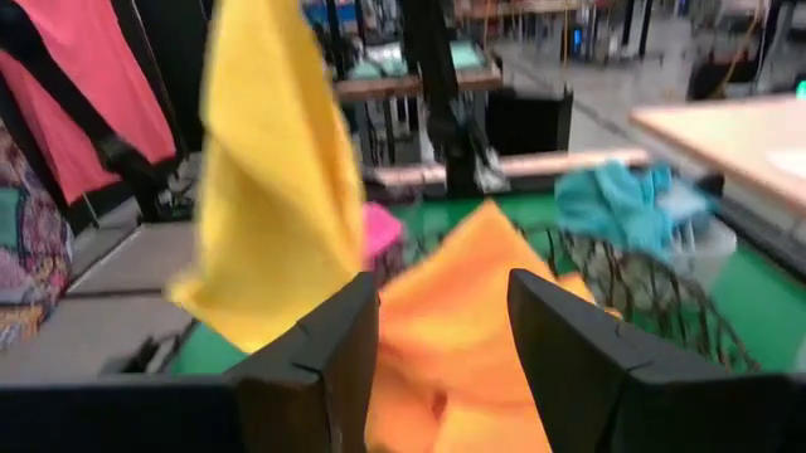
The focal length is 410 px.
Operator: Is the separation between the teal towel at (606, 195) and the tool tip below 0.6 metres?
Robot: Yes.
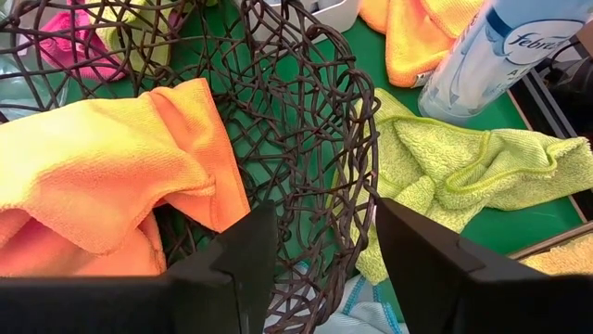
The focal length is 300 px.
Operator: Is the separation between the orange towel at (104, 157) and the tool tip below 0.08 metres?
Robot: No.
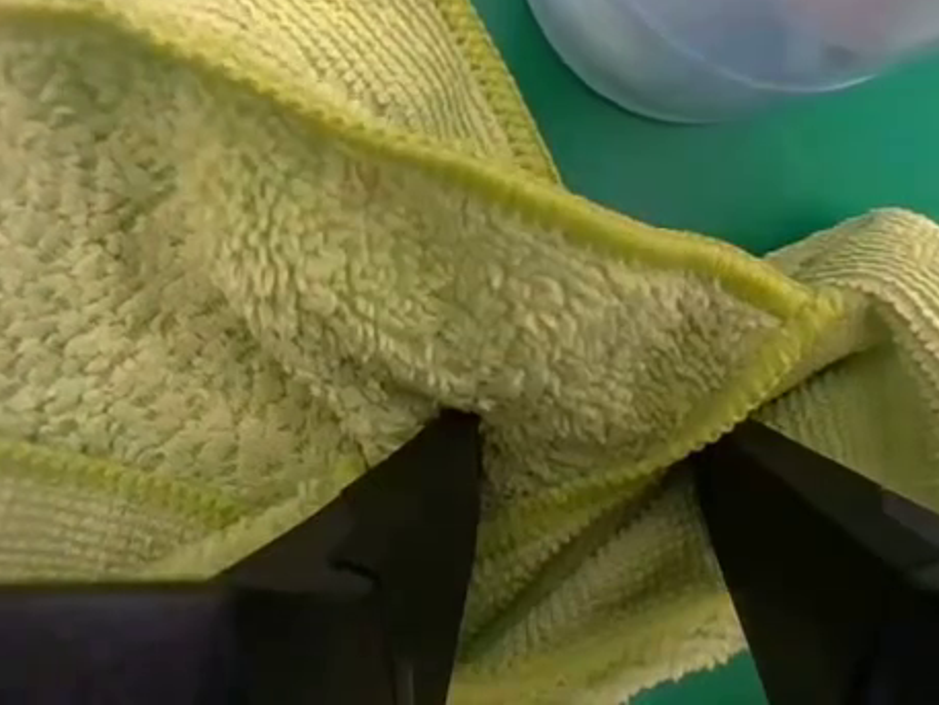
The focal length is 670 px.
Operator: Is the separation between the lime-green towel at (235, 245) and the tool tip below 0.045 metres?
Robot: No.
